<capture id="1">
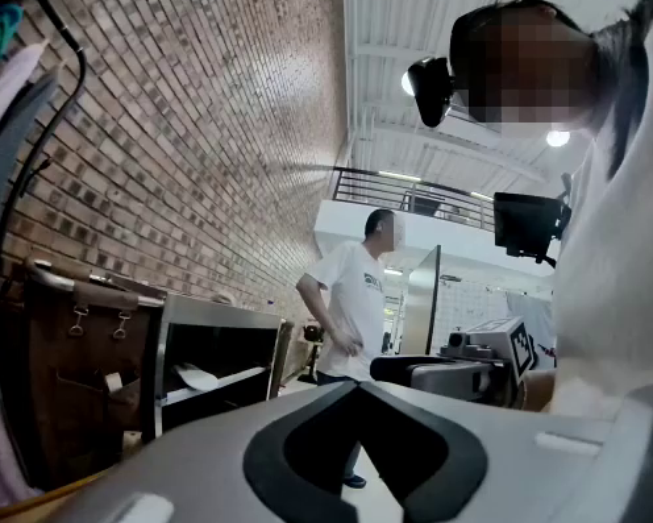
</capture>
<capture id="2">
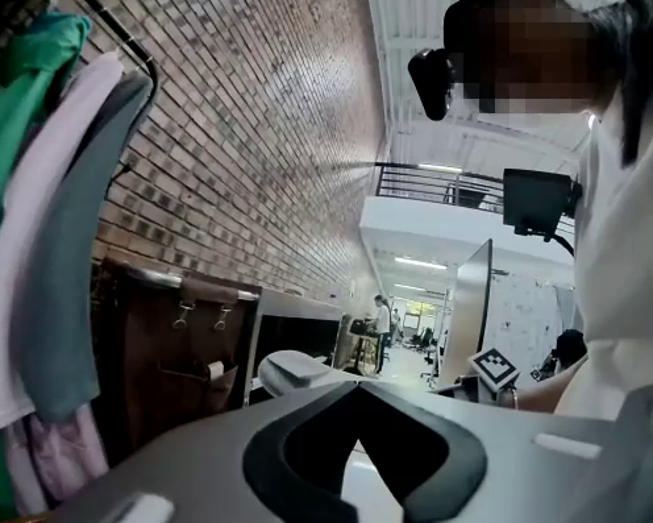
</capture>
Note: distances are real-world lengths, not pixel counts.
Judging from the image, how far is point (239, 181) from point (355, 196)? Roughly 212.1cm
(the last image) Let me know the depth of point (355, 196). Roughly 284.2cm
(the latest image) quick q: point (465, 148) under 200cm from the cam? No
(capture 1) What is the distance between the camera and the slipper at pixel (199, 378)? Roughly 59.3cm
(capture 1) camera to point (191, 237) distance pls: Roughly 103.3cm
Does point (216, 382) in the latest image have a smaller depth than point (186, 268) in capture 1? Yes
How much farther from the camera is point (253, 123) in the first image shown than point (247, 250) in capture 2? 19.0cm
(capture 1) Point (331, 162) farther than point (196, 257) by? Roughly 253.3cm
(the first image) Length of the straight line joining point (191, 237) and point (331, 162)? Roughly 321.8cm
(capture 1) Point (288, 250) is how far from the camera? Roughly 250.3cm
